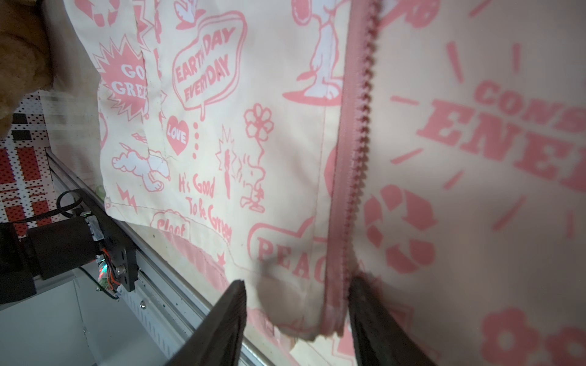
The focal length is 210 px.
farther item, pixel 449,53 vs pixel 85,11:
pixel 85,11
Distance (pixel 85,11, pixel 361,311):
267 millimeters
pixel 365,239 vs pixel 149,113 farther:
pixel 149,113
camera depth of pixel 361,311:
78 millimeters
3D distance between pixel 449,53 and pixel 386,256:
68 millimeters
camera depth of pixel 486,309:
68 millimeters
